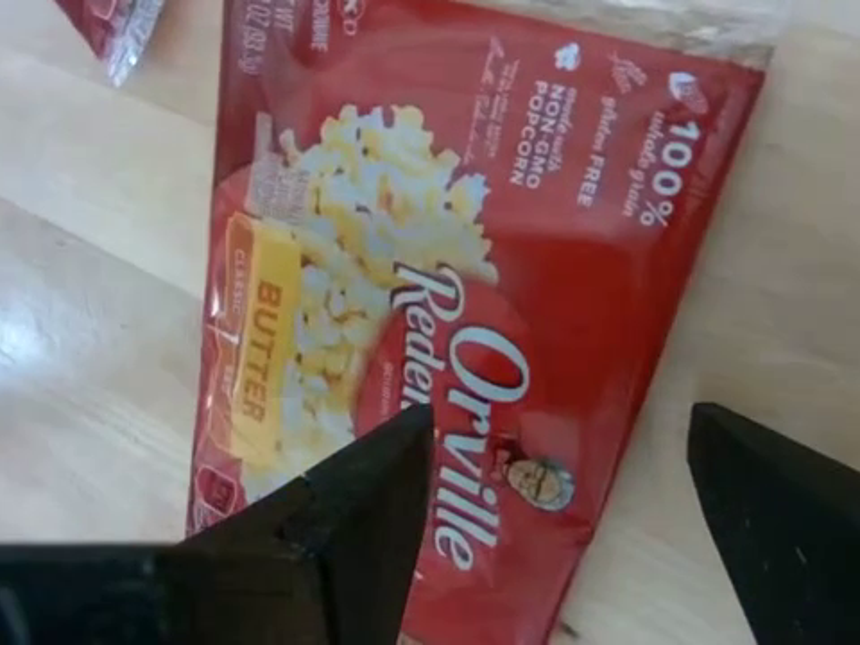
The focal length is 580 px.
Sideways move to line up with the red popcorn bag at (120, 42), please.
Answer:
Roughly 10.5 centimetres to the left.
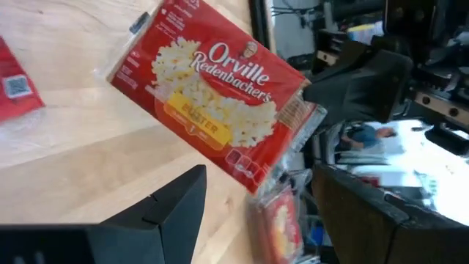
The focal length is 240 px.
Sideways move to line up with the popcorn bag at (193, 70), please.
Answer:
Roughly 4.3 centimetres to the left.
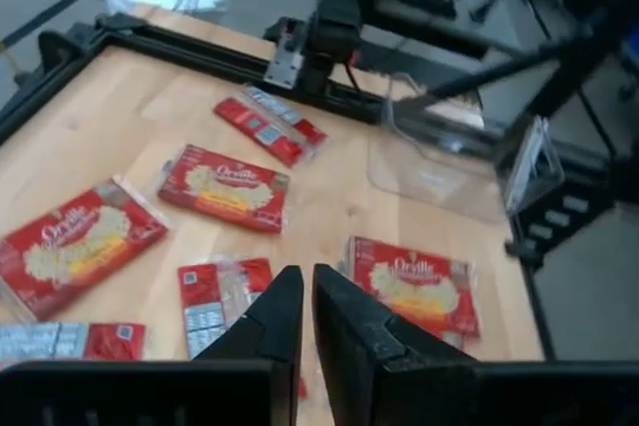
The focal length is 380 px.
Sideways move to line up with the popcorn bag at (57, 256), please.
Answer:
Roughly 23.1 centimetres to the left.
